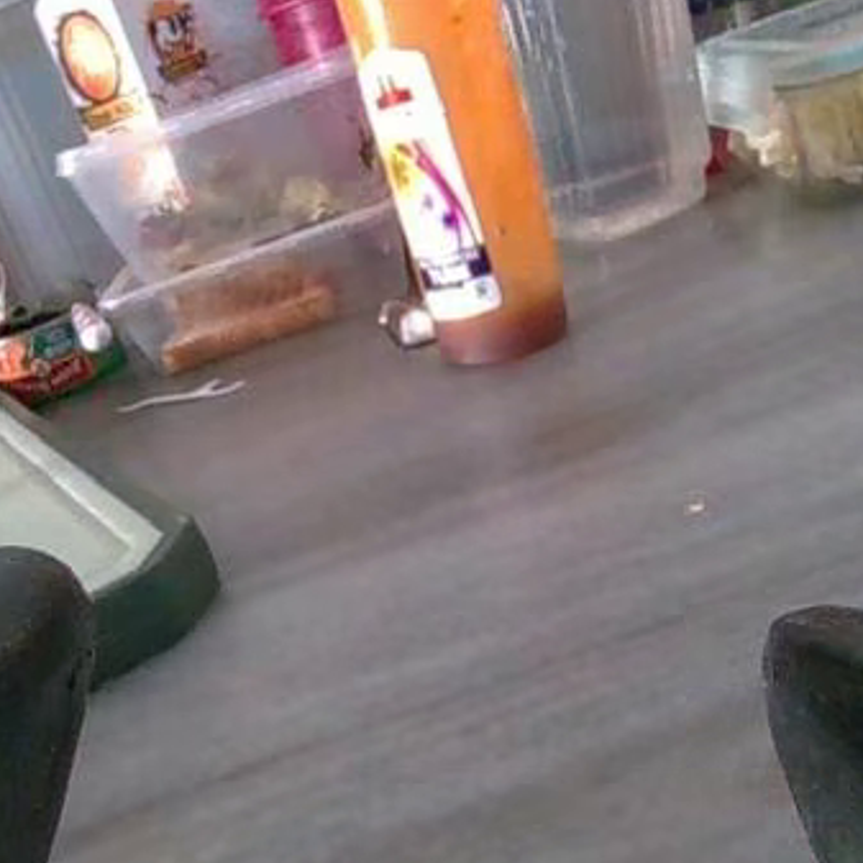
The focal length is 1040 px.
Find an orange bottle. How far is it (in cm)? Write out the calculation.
Pixel: (418, 6)
Opposite edges: (385, 164), (526, 125)
Apparent span = sqrt((526 - 385)**2 + (164 - 125)**2) = 146 px
Physical span ~ 5.1 cm
Depth = focal length * physical span / apparent span = 1040 * 5.1 / 146 = 36.3 cm
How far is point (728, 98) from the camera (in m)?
0.444
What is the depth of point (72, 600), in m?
0.096
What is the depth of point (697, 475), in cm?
27.0
